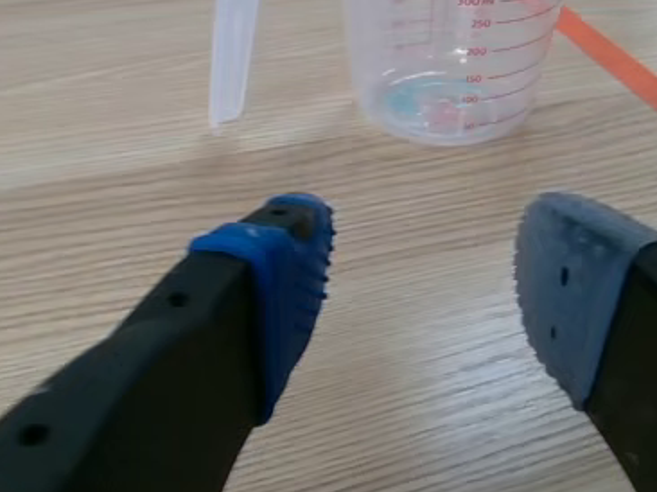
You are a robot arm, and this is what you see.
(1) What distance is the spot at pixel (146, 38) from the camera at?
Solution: 14.2 in
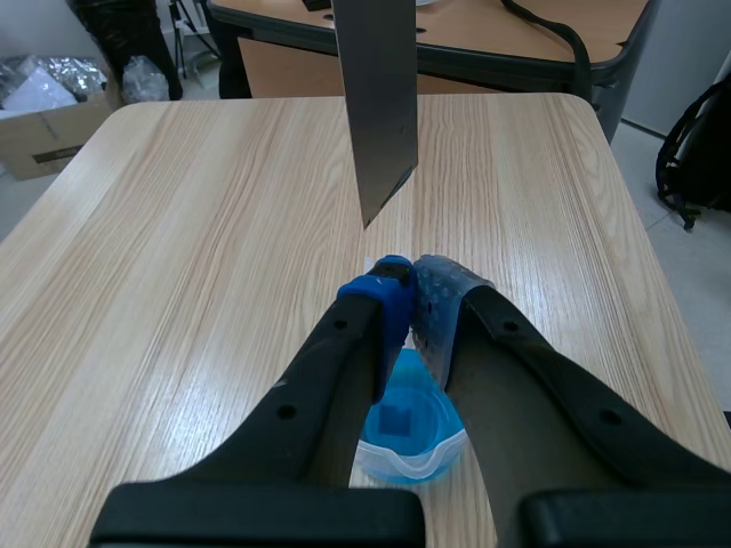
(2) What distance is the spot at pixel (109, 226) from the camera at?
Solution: 17.5 in
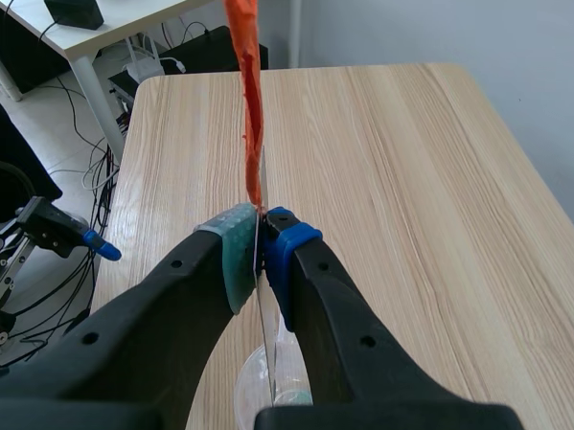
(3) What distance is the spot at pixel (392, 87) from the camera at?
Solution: 25.9 in
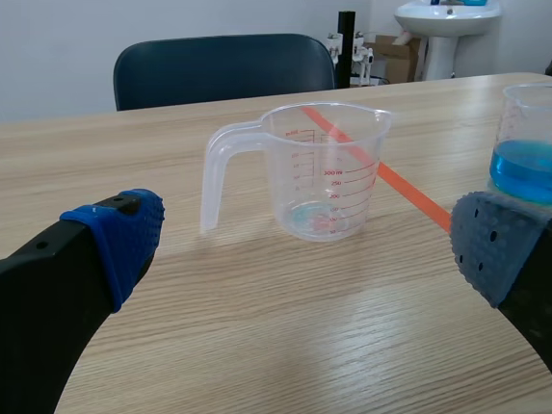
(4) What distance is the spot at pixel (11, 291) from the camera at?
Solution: 2.4 in
